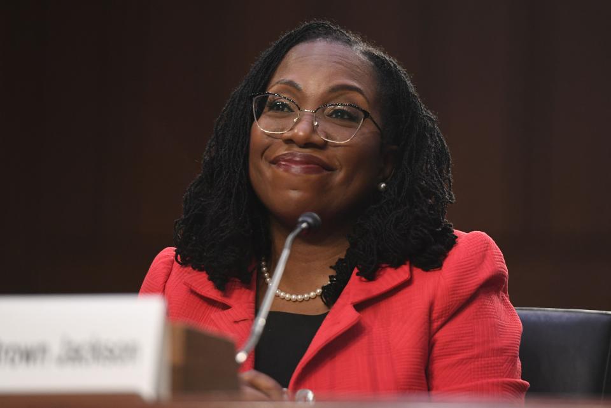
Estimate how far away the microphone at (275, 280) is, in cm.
470.1
